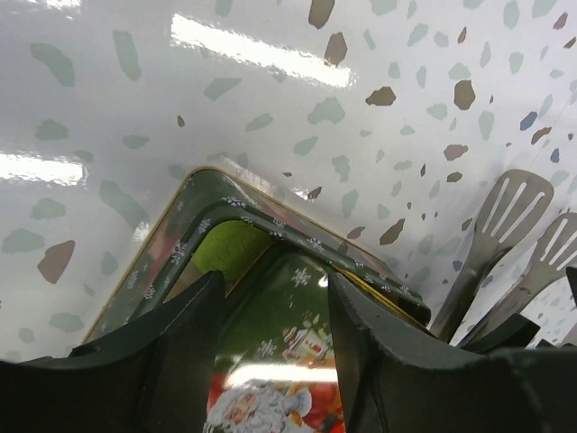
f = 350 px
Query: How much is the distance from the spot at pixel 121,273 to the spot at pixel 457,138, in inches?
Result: around 8.9 inches
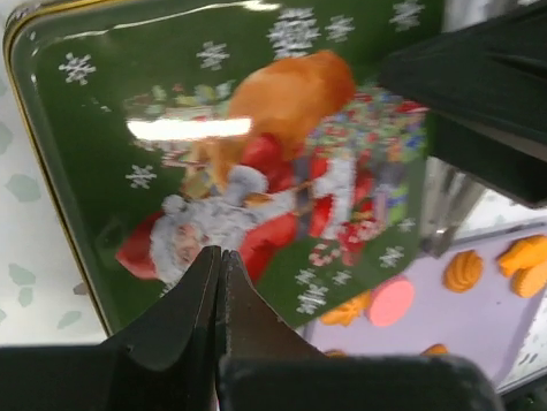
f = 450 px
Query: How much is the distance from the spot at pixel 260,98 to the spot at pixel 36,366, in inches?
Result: around 5.3 inches
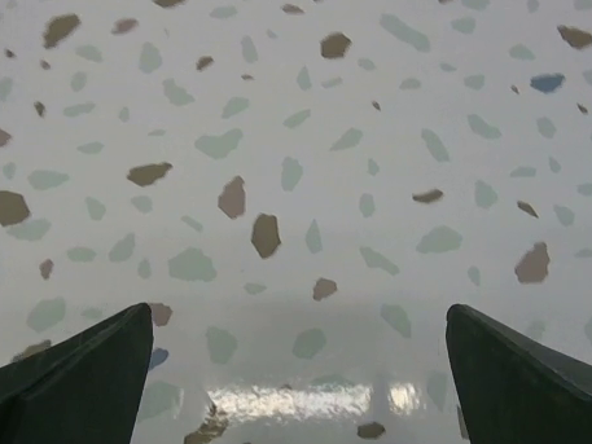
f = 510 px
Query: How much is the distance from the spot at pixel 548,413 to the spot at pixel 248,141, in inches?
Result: around 7.2 inches
